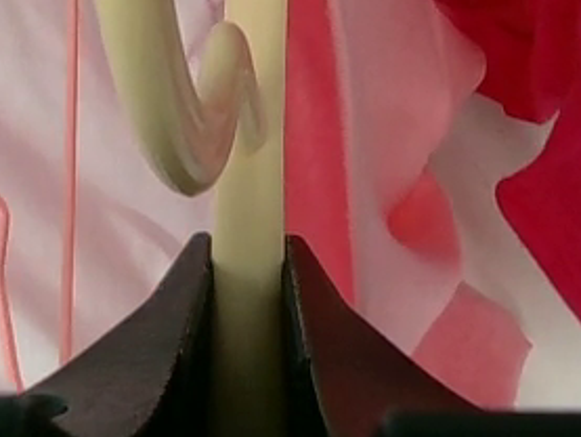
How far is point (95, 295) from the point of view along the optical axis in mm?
507

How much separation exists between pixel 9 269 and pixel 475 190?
12.33 inches

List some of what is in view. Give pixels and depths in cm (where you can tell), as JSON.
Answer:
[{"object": "cream bar", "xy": [248, 337], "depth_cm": 12.5}, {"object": "cream hanger", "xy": [248, 64]}]

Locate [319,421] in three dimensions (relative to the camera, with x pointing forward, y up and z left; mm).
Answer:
(72, -17, -2)

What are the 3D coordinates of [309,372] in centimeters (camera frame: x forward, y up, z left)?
(8.8, -1.6, -0.2)

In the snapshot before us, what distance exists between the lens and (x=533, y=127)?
0.568 meters

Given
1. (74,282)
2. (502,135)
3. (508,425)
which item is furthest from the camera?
(502,135)

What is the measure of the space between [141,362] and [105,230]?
0.429 metres

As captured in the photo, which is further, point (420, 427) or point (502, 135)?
point (502, 135)

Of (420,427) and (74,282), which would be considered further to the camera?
(74,282)

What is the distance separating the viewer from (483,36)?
20.92 inches

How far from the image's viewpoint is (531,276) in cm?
54.8

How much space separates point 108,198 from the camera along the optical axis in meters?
0.505

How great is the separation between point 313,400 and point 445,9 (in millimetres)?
504

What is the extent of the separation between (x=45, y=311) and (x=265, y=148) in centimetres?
35.9

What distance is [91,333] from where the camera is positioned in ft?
1.669

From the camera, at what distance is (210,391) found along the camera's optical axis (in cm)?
11.9

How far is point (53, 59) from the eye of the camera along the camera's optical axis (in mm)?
435
